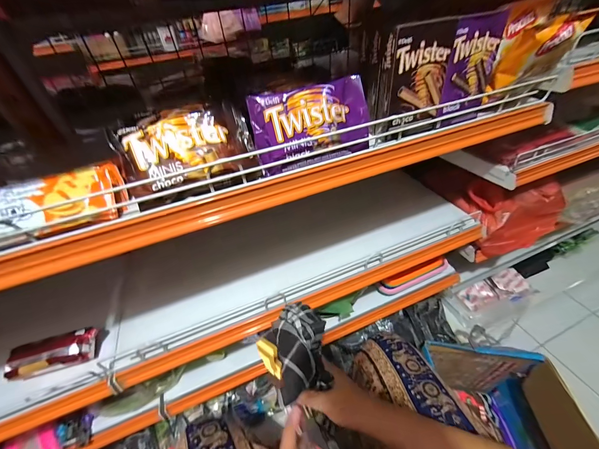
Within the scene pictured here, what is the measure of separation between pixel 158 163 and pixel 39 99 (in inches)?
15.65

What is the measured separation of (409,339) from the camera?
2.834ft

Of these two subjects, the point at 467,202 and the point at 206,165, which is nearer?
the point at 206,165

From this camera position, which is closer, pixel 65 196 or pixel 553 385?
pixel 65 196

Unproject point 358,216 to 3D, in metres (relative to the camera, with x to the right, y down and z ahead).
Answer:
(0.203, -0.027, 0.876)

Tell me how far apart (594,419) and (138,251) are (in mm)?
1460

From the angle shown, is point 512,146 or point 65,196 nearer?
point 65,196

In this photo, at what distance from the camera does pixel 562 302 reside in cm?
106.5

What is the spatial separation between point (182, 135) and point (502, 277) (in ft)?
3.87

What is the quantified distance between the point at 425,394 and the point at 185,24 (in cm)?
193.6

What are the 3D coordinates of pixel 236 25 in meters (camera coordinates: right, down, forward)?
(-0.345, -1.094, 1.403)

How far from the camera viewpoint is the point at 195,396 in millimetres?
653

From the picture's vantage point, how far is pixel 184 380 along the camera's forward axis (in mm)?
639

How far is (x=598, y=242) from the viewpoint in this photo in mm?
1157

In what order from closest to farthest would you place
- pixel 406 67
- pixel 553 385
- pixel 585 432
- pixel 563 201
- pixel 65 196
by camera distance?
1. pixel 65 196
2. pixel 406 67
3. pixel 585 432
4. pixel 553 385
5. pixel 563 201

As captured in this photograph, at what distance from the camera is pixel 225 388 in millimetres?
696

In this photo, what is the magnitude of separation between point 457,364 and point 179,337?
0.76 m

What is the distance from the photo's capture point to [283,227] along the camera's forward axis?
89.3 cm

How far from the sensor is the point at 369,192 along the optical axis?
844 mm

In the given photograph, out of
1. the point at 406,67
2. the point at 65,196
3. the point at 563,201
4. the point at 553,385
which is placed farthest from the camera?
the point at 563,201

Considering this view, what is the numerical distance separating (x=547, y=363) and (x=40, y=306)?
60.37 inches

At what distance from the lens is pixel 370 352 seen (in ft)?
1.81

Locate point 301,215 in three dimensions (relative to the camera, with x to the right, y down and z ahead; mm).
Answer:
(6, -32, 899)
